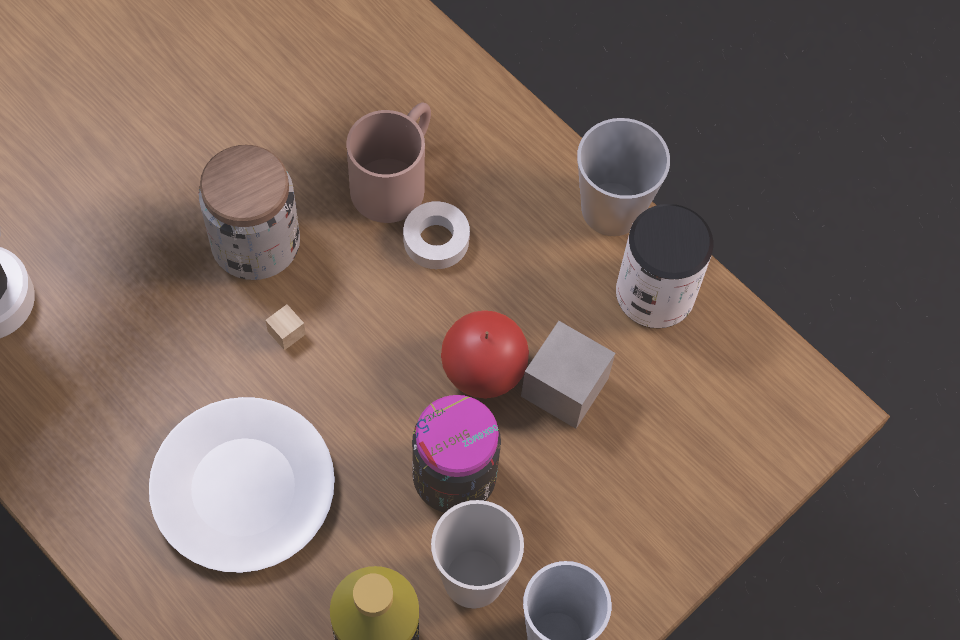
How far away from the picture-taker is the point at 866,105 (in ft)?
7.661

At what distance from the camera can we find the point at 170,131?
5.135ft

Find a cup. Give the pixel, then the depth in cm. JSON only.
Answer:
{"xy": [476, 551], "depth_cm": 139.5}

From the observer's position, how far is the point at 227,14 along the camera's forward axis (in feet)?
5.330

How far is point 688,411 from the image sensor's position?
1461 millimetres

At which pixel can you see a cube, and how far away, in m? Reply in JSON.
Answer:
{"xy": [567, 374], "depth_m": 1.409}

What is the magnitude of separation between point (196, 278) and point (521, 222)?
1.012ft

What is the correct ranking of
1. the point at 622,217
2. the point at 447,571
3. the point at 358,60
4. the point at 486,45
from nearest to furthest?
the point at 447,571
the point at 622,217
the point at 358,60
the point at 486,45

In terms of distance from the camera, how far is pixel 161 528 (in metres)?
1.383

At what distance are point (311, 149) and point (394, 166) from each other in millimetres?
83

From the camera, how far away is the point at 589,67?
2.346 m

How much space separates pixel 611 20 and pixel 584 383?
1098 mm

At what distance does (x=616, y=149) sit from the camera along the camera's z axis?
1.511 meters

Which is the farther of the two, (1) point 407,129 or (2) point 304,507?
(1) point 407,129

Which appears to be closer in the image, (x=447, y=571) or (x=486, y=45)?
(x=447, y=571)

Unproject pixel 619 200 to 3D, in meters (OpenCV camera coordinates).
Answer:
(0.124, -0.107, 1.447)

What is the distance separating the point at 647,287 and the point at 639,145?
0.497ft

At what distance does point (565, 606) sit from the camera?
1360 millimetres

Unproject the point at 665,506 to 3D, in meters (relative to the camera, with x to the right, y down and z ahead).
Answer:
(0.163, 0.164, 1.423)
